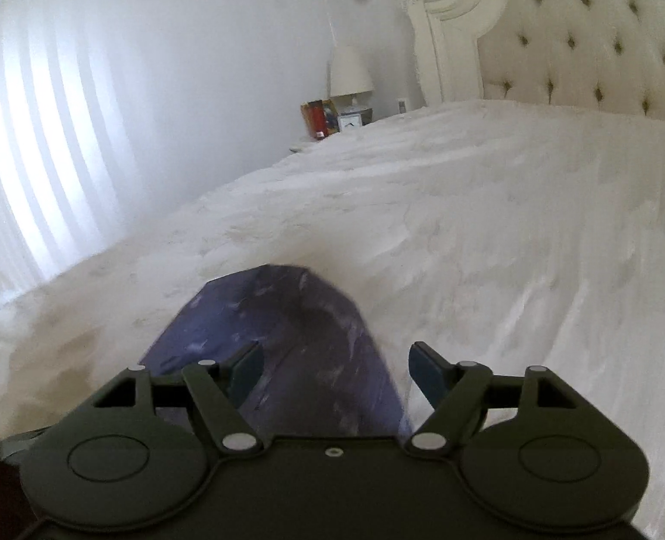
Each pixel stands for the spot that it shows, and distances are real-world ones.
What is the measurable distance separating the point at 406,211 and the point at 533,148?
30.4 centimetres

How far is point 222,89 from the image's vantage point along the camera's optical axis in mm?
1155

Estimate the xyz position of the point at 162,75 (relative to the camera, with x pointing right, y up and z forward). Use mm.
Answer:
(-680, 783, 988)

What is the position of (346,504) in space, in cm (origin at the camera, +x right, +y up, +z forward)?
(0.2, -3.8, 4.2)

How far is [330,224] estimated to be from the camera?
390 millimetres

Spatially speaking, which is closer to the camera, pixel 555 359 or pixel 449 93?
pixel 555 359

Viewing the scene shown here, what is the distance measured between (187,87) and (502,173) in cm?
122.2

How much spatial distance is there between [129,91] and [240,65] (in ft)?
1.592

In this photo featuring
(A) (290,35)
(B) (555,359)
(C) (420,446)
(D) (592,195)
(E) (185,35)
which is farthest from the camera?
(A) (290,35)

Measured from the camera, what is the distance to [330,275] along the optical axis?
0.306m

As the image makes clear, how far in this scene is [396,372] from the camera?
0.657 ft

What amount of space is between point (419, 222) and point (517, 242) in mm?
113

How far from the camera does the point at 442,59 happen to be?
3.065 feet

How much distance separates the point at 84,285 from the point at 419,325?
469 millimetres

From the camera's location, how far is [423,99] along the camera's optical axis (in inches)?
45.87

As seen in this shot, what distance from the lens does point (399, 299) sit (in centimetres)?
25.8

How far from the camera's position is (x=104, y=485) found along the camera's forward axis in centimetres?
3.7

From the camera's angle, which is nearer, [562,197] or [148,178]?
[562,197]

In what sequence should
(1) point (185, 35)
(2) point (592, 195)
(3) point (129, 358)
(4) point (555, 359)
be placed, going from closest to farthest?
(4) point (555, 359) → (3) point (129, 358) → (2) point (592, 195) → (1) point (185, 35)

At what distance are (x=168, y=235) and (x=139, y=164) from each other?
2.829ft

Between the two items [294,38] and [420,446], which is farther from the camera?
[294,38]

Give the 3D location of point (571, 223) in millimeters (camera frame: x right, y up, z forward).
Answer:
(257, 52, 277)

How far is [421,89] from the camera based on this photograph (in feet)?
3.530
